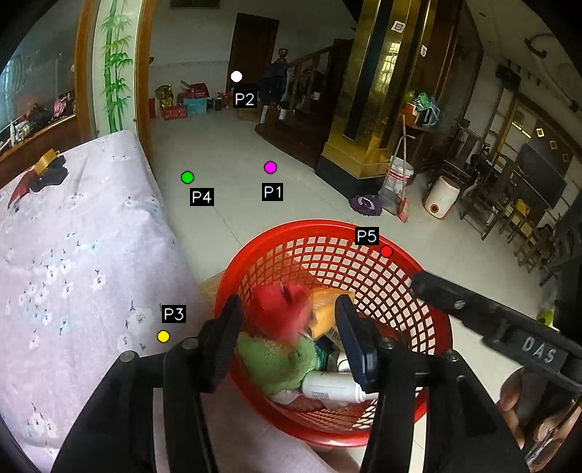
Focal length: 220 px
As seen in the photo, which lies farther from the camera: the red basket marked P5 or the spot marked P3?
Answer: the red basket marked P5
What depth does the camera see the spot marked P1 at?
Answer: 2.03 m
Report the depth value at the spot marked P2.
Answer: 3.43 m
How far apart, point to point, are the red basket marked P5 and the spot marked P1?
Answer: 1.96 m
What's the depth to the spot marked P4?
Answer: 1.72 m
